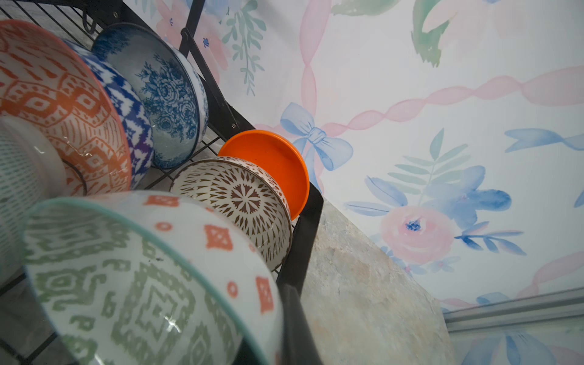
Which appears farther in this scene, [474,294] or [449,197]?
[474,294]

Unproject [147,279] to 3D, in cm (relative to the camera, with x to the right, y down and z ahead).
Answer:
(-7.7, 5.5, 12.3)

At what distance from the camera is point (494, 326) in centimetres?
41.4

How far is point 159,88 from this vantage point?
0.740 feet

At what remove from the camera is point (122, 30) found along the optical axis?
0.549ft

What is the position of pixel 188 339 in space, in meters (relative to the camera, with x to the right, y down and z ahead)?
(-0.052, 0.088, 0.122)

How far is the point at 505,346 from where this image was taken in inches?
15.63

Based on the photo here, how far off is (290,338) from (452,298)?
0.584 metres

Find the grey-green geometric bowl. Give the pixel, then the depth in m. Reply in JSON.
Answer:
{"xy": [132, 284], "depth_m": 0.120}

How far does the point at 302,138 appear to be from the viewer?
1.244ft

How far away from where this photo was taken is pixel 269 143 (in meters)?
0.220

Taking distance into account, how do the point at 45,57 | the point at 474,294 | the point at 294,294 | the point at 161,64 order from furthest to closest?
the point at 474,294 → the point at 161,64 → the point at 45,57 → the point at 294,294

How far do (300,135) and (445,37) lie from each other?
0.742 feet

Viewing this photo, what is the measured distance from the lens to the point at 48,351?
128mm

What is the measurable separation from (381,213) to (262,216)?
0.295m

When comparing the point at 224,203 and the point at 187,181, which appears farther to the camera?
the point at 224,203

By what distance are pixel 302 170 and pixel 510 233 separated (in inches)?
15.84

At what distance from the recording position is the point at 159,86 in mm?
224
